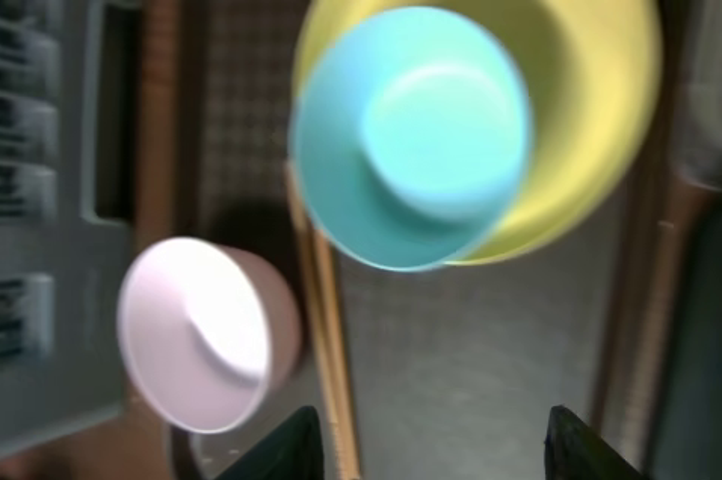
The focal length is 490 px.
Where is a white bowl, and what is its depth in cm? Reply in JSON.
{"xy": [209, 323], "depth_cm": 34.7}
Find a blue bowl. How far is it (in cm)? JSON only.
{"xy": [413, 120], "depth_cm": 27.1}
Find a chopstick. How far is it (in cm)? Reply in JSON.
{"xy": [343, 427], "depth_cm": 31.6}
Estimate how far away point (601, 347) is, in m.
0.253
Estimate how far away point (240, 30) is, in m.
0.313
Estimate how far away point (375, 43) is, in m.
0.240
